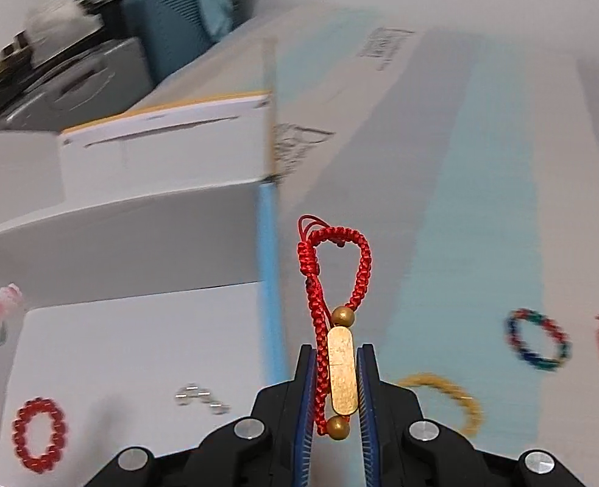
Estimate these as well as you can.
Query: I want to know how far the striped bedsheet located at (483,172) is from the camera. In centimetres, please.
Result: 48.2cm
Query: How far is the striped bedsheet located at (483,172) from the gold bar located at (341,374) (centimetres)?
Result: 47.0cm
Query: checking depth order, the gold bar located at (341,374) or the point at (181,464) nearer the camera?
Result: the point at (181,464)
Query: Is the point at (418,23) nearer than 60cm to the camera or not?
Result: no
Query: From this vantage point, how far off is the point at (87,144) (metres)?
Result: 0.489m
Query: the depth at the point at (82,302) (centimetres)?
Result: 37.0cm
